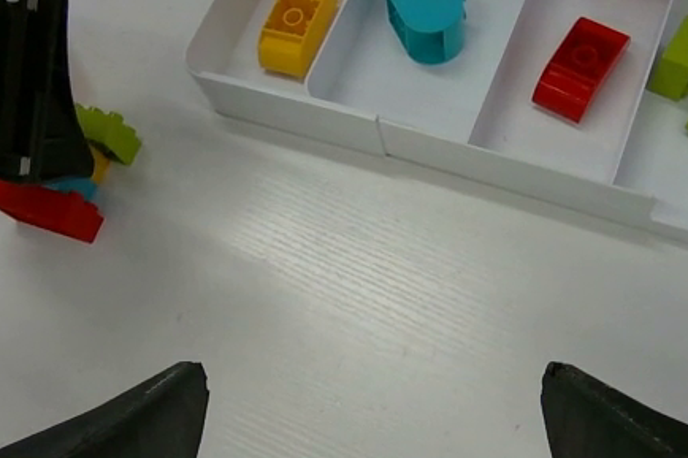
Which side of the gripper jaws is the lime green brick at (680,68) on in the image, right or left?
Right
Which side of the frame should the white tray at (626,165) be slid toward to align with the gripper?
Left
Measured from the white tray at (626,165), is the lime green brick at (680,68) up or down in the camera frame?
Up
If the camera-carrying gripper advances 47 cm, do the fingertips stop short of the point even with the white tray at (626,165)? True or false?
False
